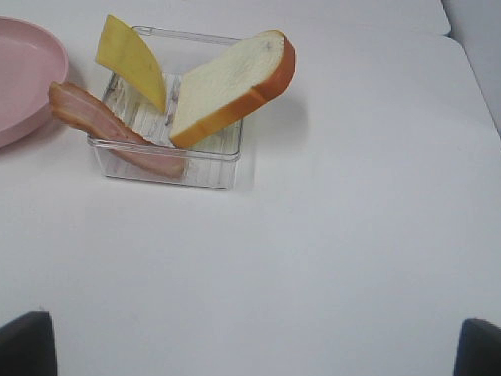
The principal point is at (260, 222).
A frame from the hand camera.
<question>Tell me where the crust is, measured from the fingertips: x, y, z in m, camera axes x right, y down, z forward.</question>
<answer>0.003, -0.142, 0.308</answer>
